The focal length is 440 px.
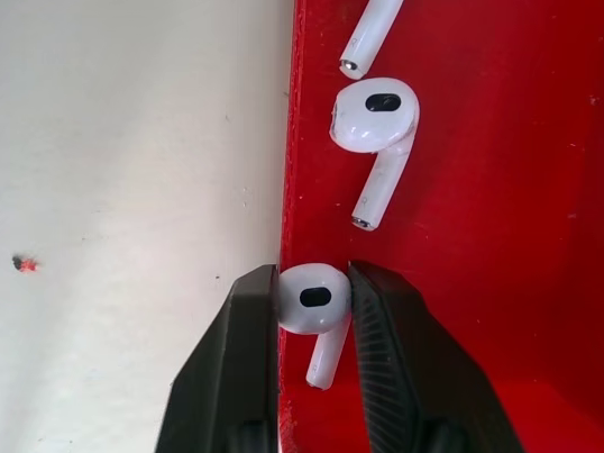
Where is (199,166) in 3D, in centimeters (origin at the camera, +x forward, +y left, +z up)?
(10.8, 2.5, 1.4)

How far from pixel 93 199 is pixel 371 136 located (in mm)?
67

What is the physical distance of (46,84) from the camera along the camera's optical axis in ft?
0.33

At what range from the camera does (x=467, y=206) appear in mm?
109

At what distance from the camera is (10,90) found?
3.95 inches

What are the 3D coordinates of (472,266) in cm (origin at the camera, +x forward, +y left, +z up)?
(11.2, -4.3, -1.0)

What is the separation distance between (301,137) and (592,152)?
0.07 m

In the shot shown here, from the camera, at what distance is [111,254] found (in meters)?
0.11

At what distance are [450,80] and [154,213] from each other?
7.7cm

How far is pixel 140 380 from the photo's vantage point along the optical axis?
11.4 cm

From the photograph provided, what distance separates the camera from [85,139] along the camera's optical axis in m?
0.10

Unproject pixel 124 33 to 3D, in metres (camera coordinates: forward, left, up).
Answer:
(0.101, 0.041, 0.044)

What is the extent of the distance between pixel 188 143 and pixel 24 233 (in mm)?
46

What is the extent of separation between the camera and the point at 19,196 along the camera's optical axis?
0.10 metres

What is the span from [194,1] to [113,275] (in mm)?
68

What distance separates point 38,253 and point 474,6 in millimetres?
118

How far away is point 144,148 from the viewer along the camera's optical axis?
106 mm

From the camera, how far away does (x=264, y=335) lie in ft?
0.23
